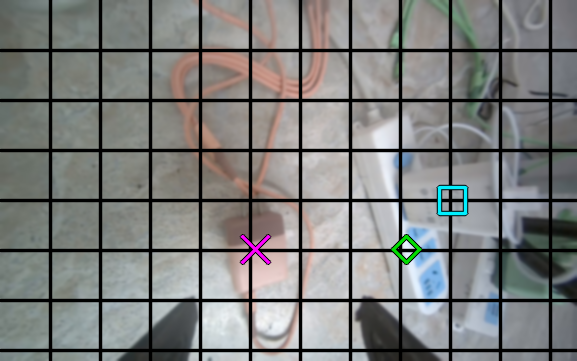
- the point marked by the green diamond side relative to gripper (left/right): right
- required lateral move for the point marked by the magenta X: left
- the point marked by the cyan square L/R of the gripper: right
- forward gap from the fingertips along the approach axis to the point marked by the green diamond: 86 millimeters
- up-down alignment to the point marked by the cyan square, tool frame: up 17 millimeters
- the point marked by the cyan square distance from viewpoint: 145 millimeters
